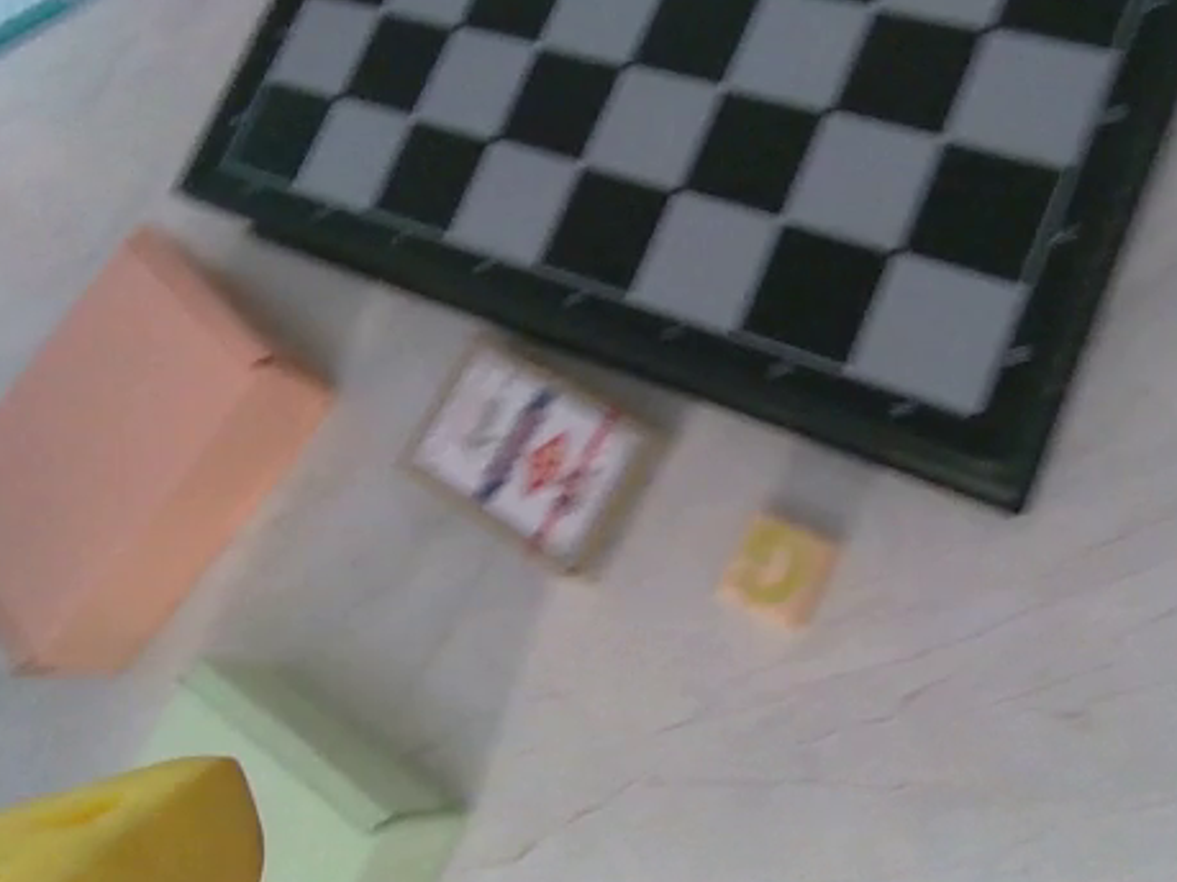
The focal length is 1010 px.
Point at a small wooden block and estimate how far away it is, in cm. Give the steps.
Location: (780, 570)
Endpoints: (757, 616), (801, 529)
Apparent span = √((801 − 757)² + (616 − 529)²) = 97 px
Physical span ≈ 3.1 cm
Depth = focal length × physical span ÷ apparent span = 1010 × 3.1 ÷ 97 = 32.3 cm
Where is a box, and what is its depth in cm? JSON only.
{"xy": [152, 421], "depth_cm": 38.5}
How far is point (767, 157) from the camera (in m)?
0.331
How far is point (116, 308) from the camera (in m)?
0.405
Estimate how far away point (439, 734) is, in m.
0.362
